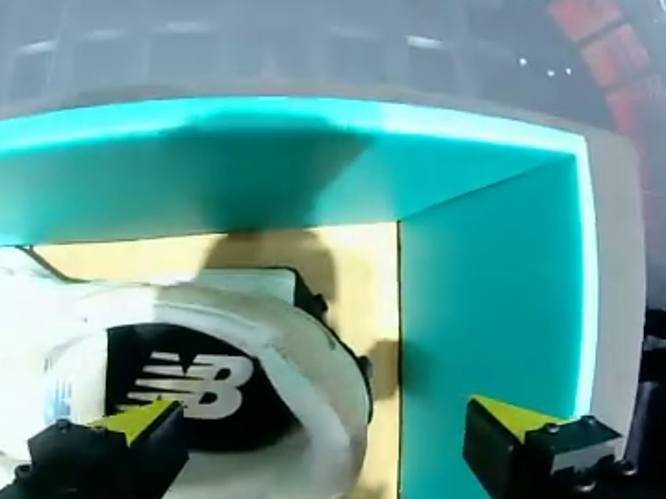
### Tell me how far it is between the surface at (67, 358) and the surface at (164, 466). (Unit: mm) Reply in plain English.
The straight-line distance between the surface at (67, 358) and the surface at (164, 466) is 120 mm.

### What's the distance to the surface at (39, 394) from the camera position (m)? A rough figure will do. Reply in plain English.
The distance between the lens and the surface at (39, 394) is 0.17 m.

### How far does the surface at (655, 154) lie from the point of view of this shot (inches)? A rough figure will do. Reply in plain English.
Along the camera's viewing axis, the surface at (655, 154) is 13 in out.

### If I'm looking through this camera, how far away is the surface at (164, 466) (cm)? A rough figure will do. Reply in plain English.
Looking through the camera, the surface at (164, 466) is about 9 cm away.

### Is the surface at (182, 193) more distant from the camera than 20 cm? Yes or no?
no

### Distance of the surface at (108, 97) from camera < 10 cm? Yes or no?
no

